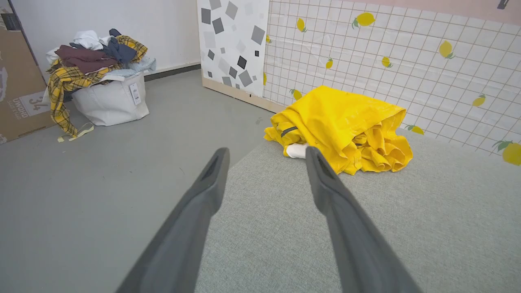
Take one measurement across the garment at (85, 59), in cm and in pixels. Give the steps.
Actual span ≈ 10.6 cm
Opposite edges: (84, 73), (87, 49)
Span in pixels = sqrt((87 - 84)^2 + (73 - 49)^2) = 24 px
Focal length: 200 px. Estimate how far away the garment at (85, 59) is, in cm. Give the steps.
Distance = focal length * actual span / span in pixels = 200 * 10.6 / 24 = 88.3 cm
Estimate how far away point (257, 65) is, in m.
1.207
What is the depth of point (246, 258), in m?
0.216
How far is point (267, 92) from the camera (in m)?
1.258
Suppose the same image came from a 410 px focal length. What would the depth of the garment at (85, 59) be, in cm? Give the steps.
Distance = focal length * actual span / span in pixels = 410 * 10.6 / 24 = 181.1 cm
